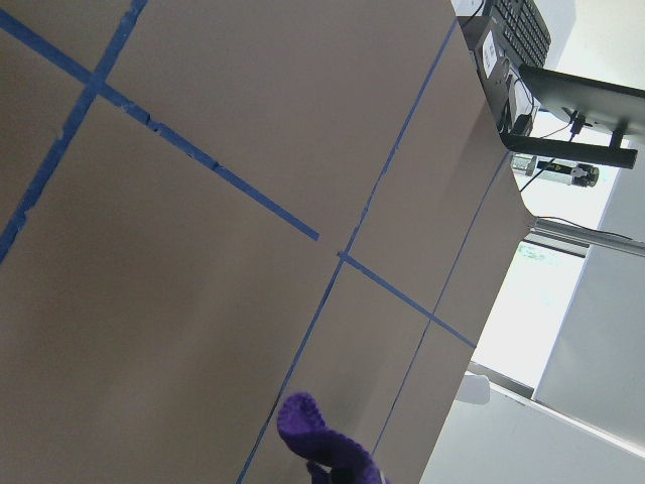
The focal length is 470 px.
Query: At what distance from the camera does the surface at (336, 59) appear? (in m)
Result: Approximately 0.527 metres
Query: What distance separates the surface at (250, 70) from the camera? (in m)
Result: Approximately 0.439 metres
Query: Depth-wise, which is further back, the surface at (6, 448) or the surface at (394, 416)?
Result: The surface at (394, 416)
Query: Which lies at a shorter distance from the camera: the surface at (253, 91) or the surface at (469, 338)?
Result: The surface at (253, 91)
